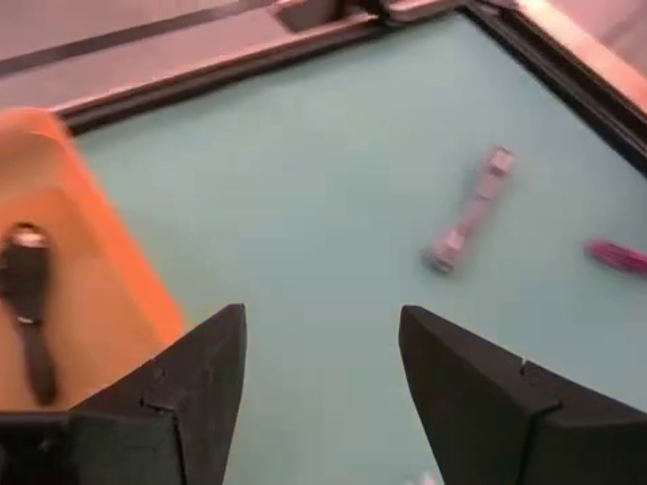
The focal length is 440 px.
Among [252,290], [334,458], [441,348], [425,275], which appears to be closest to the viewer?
[441,348]

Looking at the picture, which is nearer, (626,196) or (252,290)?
(252,290)

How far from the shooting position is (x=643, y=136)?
52.2 centimetres

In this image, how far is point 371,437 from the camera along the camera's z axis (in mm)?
288

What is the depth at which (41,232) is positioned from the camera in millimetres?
283

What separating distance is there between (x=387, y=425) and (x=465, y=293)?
0.424 feet

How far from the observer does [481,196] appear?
41.8 centimetres

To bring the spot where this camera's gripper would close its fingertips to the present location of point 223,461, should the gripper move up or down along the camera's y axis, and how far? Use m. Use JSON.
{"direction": "down", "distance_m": 0.022}

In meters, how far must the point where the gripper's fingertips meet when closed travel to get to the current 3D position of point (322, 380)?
0.201

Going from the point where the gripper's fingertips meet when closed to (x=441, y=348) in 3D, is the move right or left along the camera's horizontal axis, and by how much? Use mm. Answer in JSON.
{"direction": "right", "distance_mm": 22}

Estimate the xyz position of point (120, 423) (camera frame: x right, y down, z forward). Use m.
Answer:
(-0.020, 0.018, 0.040)

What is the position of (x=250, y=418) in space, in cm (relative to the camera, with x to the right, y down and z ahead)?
(-4.7, 11.2, 27.2)

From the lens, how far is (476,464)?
0.075m

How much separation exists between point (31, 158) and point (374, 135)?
29.1 centimetres

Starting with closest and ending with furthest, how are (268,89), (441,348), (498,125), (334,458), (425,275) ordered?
(441,348), (334,458), (425,275), (268,89), (498,125)

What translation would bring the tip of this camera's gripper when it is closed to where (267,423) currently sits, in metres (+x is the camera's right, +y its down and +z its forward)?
(-0.036, 0.095, 0.164)

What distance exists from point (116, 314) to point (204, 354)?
237mm

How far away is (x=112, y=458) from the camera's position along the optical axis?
3.8 cm

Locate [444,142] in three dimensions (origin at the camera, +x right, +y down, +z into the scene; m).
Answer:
(0.118, -0.100, 0.446)

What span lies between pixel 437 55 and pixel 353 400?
0.403 m

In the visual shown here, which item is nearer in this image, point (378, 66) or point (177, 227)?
point (177, 227)

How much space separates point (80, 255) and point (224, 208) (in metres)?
0.111

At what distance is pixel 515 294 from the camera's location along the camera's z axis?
378mm

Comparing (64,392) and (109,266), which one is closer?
(64,392)

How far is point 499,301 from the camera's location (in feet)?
1.216

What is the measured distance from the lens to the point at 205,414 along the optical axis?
6.8cm

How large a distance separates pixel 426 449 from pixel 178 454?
27.6 cm
